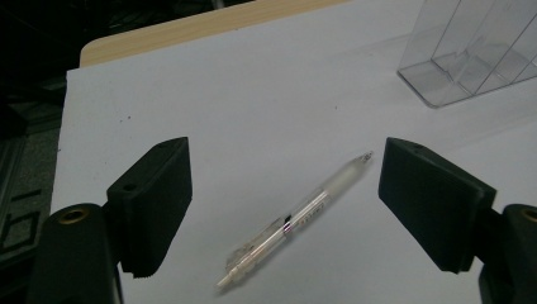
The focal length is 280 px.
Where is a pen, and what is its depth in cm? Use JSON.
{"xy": [247, 256], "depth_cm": 17.5}
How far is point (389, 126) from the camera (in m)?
0.239
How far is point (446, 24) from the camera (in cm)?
22.8
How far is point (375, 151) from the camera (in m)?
0.225
